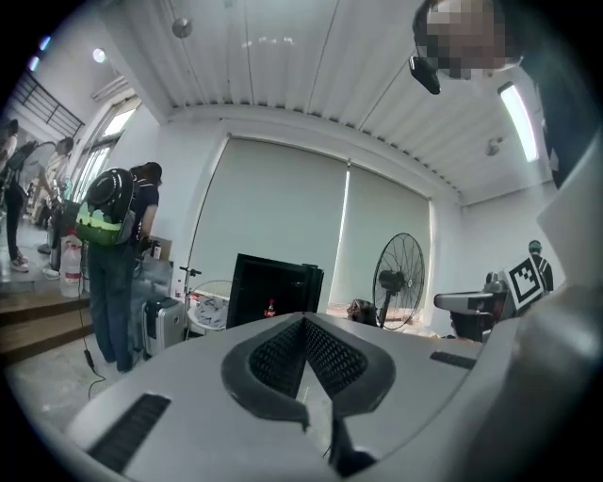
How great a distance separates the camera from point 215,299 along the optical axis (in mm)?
1146

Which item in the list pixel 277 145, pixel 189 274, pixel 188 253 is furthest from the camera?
pixel 277 145

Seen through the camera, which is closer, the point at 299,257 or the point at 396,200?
the point at 299,257

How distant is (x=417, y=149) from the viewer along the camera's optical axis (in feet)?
5.176

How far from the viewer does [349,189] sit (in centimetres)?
185.3

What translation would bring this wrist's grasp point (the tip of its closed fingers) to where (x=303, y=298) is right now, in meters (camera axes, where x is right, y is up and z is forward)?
(-0.008, -0.244, 0.588)

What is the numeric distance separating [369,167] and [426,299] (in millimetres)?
2347

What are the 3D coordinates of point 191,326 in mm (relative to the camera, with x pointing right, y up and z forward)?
(-1061, -808, 1019)

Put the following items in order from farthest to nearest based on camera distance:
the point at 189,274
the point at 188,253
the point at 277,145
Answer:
1. the point at 277,145
2. the point at 188,253
3. the point at 189,274

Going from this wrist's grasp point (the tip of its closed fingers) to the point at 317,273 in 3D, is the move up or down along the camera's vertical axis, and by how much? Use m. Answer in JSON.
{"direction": "down", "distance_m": 0.109}

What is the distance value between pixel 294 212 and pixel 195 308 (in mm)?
1444

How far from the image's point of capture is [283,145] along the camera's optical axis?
1778mm

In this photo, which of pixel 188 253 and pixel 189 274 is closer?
pixel 189 274

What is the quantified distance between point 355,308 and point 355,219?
1.138 m

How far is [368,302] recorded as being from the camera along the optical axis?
64.28 inches

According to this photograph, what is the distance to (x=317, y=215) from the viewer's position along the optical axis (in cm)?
175.1

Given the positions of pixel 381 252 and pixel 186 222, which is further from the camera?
pixel 381 252

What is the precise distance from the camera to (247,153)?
1698mm

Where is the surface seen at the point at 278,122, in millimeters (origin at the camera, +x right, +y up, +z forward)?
(-336, 1572, 1549)

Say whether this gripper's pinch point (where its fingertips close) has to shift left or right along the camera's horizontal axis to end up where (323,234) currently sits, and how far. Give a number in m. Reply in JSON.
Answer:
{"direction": "right", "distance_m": 0.237}

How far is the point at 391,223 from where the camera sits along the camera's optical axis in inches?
75.19

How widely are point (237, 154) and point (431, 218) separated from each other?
3.323m

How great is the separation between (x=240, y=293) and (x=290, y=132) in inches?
79.61

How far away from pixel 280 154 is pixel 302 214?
90.9 cm

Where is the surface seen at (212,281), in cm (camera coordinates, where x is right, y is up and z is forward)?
(-108.1, -47.4, 148.4)

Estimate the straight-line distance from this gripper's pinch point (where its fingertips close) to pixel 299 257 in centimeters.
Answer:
157.0

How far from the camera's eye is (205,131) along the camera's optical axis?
4.687ft
